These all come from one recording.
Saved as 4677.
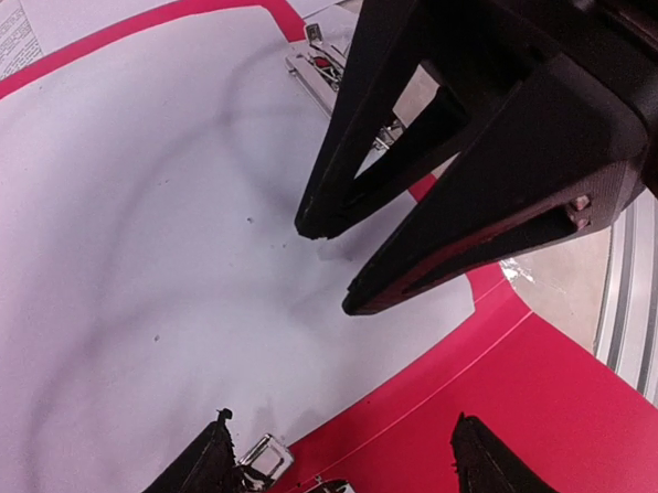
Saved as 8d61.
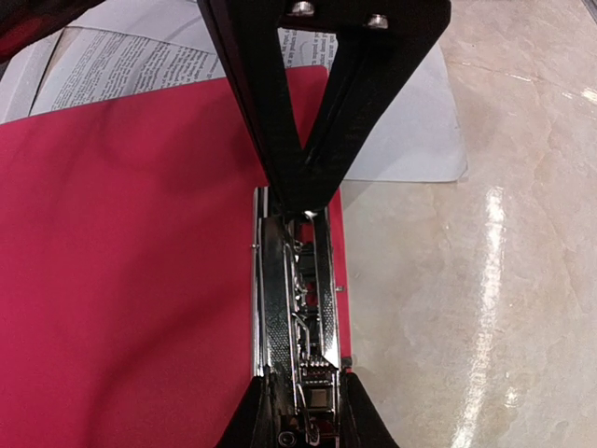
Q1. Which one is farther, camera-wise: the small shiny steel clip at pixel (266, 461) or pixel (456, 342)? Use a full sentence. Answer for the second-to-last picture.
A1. Of the small shiny steel clip at pixel (266, 461) and pixel (456, 342), the camera is farther from pixel (456, 342).

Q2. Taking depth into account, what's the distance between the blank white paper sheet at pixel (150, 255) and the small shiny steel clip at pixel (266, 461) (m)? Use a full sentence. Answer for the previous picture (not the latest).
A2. The straight-line distance between the blank white paper sheet at pixel (150, 255) and the small shiny steel clip at pixel (266, 461) is 0.088 metres.

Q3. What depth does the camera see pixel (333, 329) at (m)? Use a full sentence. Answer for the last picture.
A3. Looking through the camera, pixel (333, 329) is about 0.100 metres away.

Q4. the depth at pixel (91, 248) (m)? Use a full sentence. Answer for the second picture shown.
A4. Judging by eye, pixel (91, 248) is 0.125 metres from the camera.

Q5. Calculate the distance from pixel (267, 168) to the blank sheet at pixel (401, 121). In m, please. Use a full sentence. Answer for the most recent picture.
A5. The distance of pixel (267, 168) from the blank sheet at pixel (401, 121) is about 0.070 metres.

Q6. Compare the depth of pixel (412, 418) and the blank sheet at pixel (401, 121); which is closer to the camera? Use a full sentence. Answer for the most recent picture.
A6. Of pixel (412, 418) and the blank sheet at pixel (401, 121), the camera is closer to pixel (412, 418).

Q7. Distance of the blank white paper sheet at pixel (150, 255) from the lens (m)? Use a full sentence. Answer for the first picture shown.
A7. The camera is separated from the blank white paper sheet at pixel (150, 255) by 0.139 metres.

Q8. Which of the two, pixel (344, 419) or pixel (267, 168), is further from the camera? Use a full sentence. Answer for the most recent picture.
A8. When pixel (344, 419) and pixel (267, 168) are compared by camera distance, the farther is pixel (267, 168).

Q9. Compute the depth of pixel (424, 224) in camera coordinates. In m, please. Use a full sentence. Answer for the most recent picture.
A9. The range from the camera to pixel (424, 224) is 0.116 metres.

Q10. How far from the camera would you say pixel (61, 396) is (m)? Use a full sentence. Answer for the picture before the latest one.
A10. The z-distance from the camera to pixel (61, 396) is 0.115 metres.

